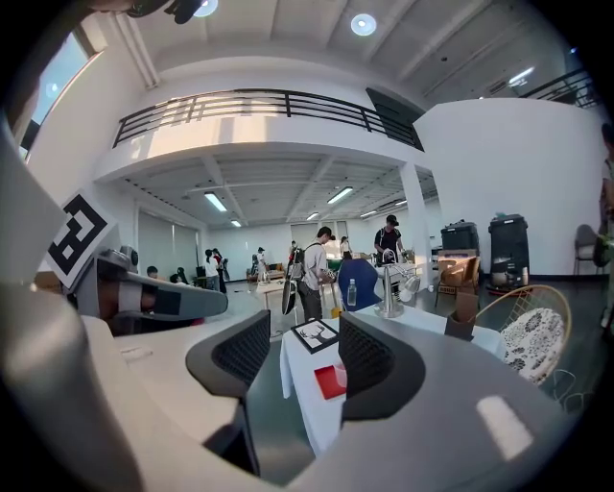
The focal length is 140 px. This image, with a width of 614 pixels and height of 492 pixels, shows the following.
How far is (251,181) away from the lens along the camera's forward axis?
275.7cm

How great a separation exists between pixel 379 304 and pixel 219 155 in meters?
2.599

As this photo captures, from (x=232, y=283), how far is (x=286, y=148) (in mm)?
4561

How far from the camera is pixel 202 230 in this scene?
4422 mm

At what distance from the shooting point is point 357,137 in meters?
1.804

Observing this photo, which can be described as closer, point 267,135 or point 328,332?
point 328,332

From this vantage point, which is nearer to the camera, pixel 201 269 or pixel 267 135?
pixel 267 135

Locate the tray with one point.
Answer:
[326,382]

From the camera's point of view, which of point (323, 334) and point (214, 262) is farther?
point (214, 262)

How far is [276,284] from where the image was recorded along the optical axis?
7.549 ft

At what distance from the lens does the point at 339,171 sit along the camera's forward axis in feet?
9.254

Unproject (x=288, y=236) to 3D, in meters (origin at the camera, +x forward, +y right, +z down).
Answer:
(5.074, -0.627, -0.198)

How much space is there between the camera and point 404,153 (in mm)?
2072

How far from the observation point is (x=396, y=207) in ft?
14.486

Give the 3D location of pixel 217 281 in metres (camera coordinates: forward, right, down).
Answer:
(3.702, -2.536, 1.104)

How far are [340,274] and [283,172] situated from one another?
2.235 meters

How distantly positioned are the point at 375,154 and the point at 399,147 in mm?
734

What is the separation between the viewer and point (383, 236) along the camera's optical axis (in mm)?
2394
